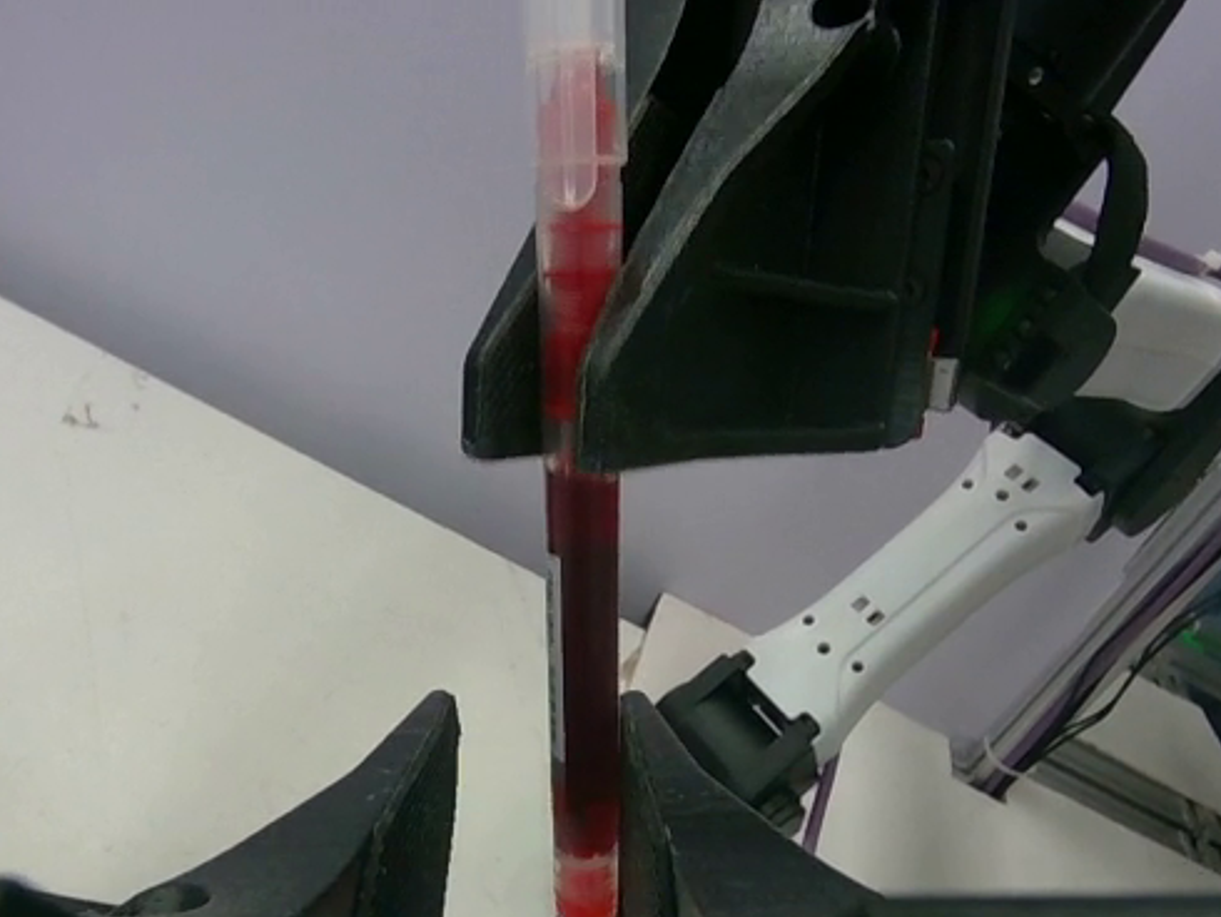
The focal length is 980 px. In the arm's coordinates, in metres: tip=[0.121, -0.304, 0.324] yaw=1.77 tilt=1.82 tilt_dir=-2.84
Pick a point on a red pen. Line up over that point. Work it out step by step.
Red pen: at (574, 205)
Going straight down, the gripper lands at: (527, 760)
Error right in the picture ≈ -0.022 m (as if seen from straight overhead; perspective puts the point's pixel right of the landing spot)
Error up in the picture ≈ 0.006 m
Picture right, in the arm's axes = (cos(yaw), sin(yaw)) = (cos(1.77), sin(1.77)) = (-0.198, 0.980)
Picture up, in the arm's axes = (-sin(yaw), cos(yaw)) = (-0.980, -0.198)
Move = error right · picture right + error up · picture up = -0.022 · (-0.198, 0.980) + 0.006 · (-0.980, -0.198) = (-0.002, -0.023) m
Goal = tip + move = (0.121, -0.304) + (-0.002, -0.023) = (0.119, -0.327) m
Distance to move = √((-0.002)² + (-0.023)²) = 0.023 m
Already lined up (within 0.02 m)? 0.023 ≥ 0.02, so no
